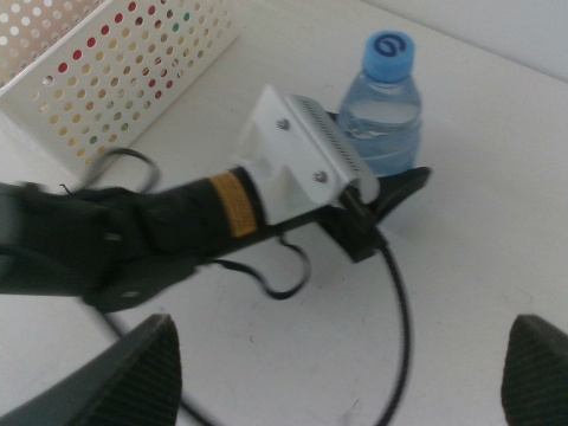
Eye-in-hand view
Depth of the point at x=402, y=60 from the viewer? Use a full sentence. The distance from the camera to the point at x=402, y=60 is 0.316 meters.
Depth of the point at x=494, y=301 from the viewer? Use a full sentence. The distance from the camera to the point at x=494, y=301 is 0.409 meters.
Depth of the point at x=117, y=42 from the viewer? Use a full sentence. The distance from the camera to the point at x=117, y=42 is 0.448 meters.
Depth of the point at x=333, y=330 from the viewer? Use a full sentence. The distance from the camera to the point at x=333, y=330 is 0.414 meters.
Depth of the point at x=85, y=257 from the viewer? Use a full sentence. The distance from the camera to the point at x=85, y=257 is 0.274 meters.
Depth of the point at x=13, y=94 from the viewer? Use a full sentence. The distance from the camera to the point at x=13, y=94 is 0.385 meters.
